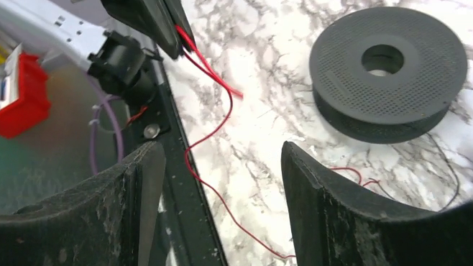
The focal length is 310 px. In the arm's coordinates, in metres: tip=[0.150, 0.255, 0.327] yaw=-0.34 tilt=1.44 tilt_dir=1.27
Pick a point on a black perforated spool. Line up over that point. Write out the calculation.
Black perforated spool: at (390, 42)
Spot straight below the gripper: (293, 247)
Offset right in the image ≈ 0.172 m
Offset up in the image ≈ 0.252 m
Image right, in the arm's axes = (cos(yaw), sin(yaw)) = (cos(-0.34), sin(-0.34)) = (0.943, -0.333)
Image up, in the arm's axes = (-sin(yaw), cos(yaw)) = (0.333, 0.943)
Move = offset right × image right + offset up × image up = 0.172 × (0.943, -0.333) + 0.252 × (0.333, 0.943) = (0.246, 0.180) m
New position = tip + move = (0.150, 0.255) + (0.246, 0.180) = (0.396, 0.435) m
Distance to move = √(0.246² + 0.180²) = 0.305 m
Already lined up (within 0.02 m)? 0.305 ≥ 0.02, so no
